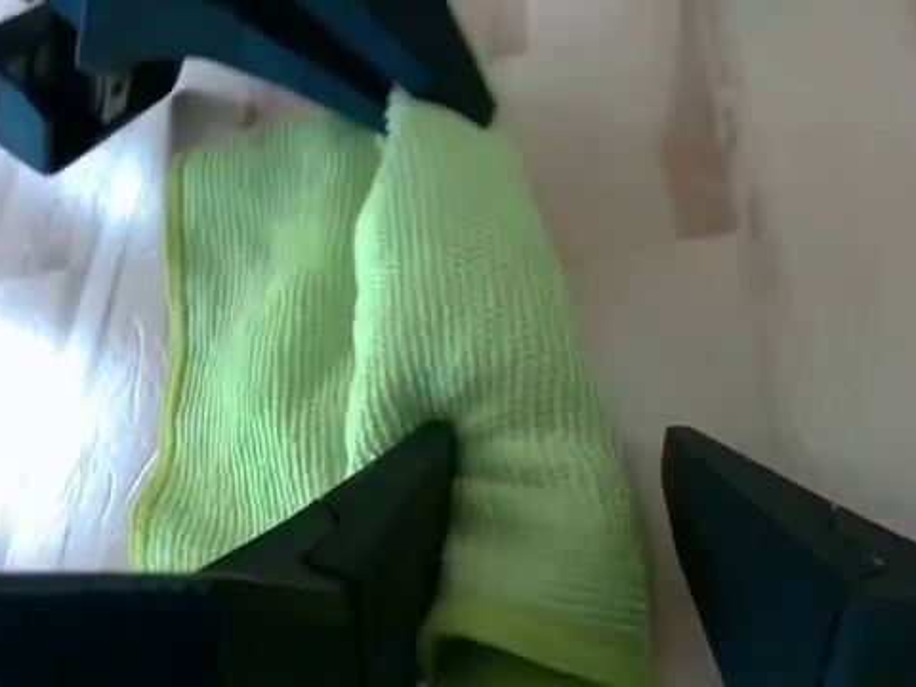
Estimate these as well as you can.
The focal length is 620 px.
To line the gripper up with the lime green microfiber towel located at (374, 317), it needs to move 1.4 in left.
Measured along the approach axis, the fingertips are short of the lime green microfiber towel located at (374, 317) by 0.4 in.
